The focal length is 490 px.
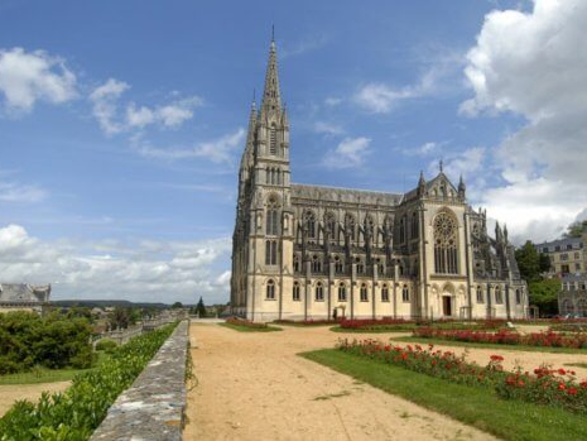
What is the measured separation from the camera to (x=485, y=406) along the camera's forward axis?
393 inches

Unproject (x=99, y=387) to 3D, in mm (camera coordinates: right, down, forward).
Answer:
(-2951, 2541, 7632)

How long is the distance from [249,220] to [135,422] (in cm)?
5514

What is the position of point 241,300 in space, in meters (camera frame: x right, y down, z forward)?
(-6.50, 10.11, 62.49)

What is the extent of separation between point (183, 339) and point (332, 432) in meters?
12.0

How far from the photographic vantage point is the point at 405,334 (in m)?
36.1

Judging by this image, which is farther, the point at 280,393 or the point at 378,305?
the point at 378,305

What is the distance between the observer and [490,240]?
7163 centimetres

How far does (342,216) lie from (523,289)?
89.4ft

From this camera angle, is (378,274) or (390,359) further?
(378,274)

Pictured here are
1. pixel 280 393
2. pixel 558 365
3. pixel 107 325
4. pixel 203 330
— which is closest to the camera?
pixel 280 393

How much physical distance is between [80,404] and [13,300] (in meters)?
62.7

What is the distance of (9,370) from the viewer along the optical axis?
2149cm

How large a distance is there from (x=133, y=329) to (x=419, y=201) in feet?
126

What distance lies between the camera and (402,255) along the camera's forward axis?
218 ft

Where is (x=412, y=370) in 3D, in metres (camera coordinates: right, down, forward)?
(3.76, 4.75, 15.26)

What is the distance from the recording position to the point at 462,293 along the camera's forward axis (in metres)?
63.7

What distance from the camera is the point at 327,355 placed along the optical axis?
20823mm

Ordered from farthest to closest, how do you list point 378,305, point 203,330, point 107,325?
point 107,325
point 378,305
point 203,330

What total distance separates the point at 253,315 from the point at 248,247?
821cm

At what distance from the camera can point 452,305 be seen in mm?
62939

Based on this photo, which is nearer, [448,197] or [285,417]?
[285,417]

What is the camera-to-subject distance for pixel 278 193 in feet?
200
